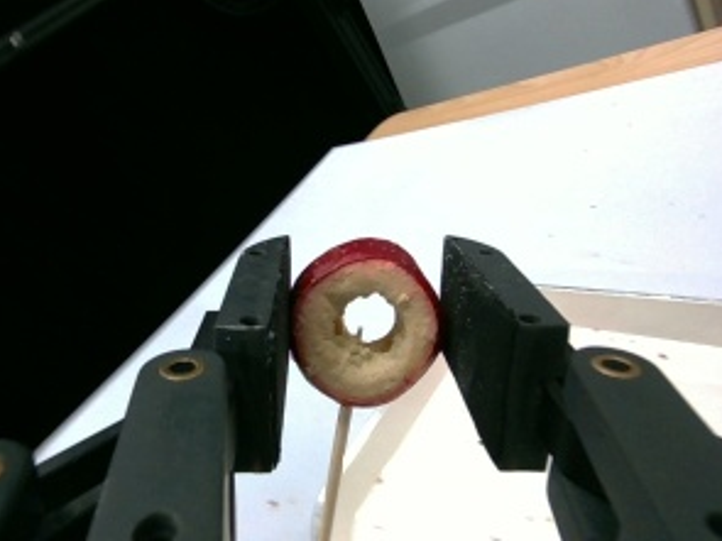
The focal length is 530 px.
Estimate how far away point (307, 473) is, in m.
0.265
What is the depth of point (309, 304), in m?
0.083
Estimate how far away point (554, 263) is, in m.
0.279
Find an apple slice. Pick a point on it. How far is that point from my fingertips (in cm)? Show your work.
Where the fingertips would meet: pixel (364, 277), depth ≈ 11.2 cm
Apple slice: pixel (361, 370), depth ≈ 8.3 cm
Ahead = object depth - fingertip depth = 8.3 - 11.2 = -2.9 cm
Right of the fingertips ≈ -0.3 cm
Down from the fingertips ≈ 1.3 cm
Straight-line distance = √(ahead² + right² + down²) = √((-2.9)² + (-0.3)² + 1.3²) = 3.2 cm
